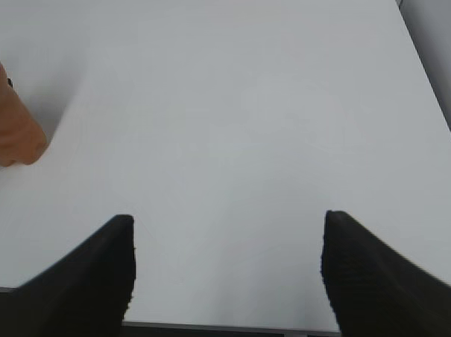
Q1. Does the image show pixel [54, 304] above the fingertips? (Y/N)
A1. N

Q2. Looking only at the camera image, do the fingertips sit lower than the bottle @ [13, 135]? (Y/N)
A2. Y

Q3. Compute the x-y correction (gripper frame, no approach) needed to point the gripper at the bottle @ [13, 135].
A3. left: 227 millimetres and down: 60 millimetres

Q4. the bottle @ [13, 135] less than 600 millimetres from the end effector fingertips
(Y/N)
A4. Y

